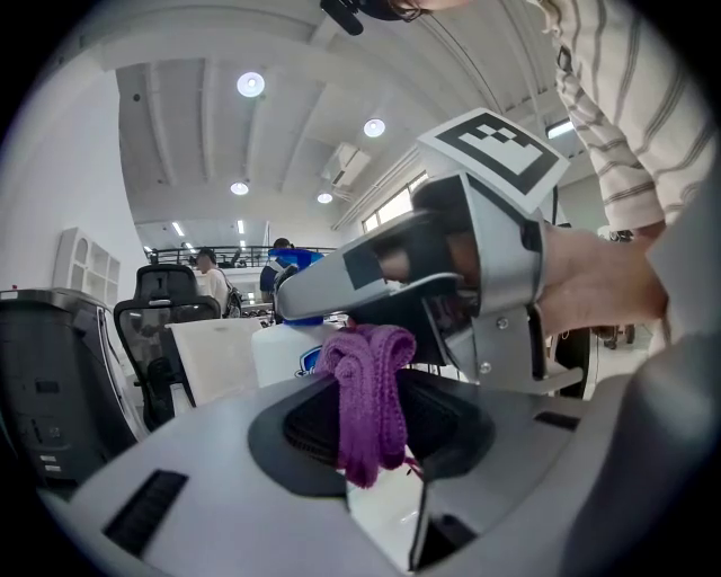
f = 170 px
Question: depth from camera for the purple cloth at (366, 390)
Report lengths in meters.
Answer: roughly 0.061 m

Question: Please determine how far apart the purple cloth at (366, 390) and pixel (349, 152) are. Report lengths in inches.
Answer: roughly 214.7 in

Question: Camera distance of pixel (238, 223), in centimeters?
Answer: roughly 513.5 cm

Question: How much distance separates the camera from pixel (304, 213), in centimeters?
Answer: roughly 613.1 cm

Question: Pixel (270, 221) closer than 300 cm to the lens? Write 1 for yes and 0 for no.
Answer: 0

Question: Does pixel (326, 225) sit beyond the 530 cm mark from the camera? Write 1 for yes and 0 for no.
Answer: 1

